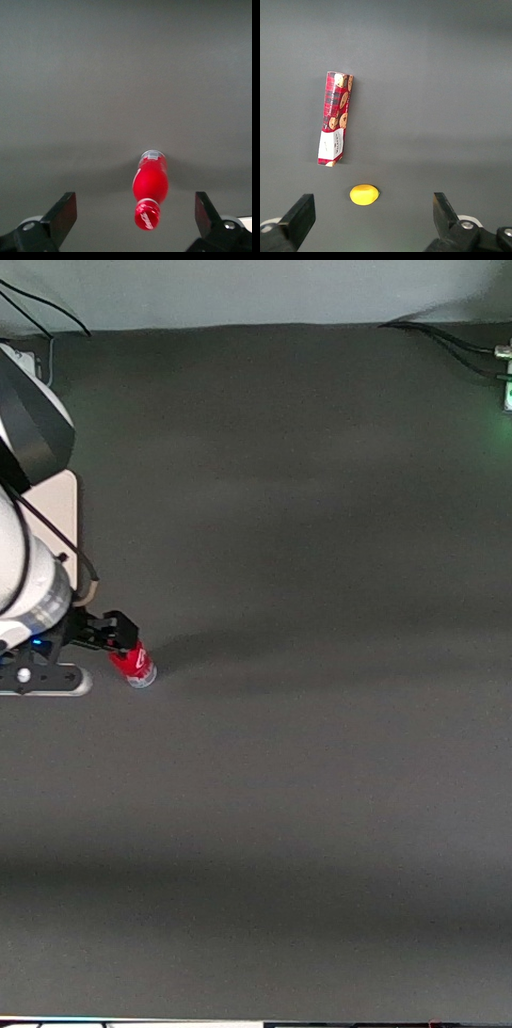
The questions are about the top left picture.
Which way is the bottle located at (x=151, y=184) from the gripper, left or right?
Right.
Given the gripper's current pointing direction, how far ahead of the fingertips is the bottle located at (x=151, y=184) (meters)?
0.103 m.
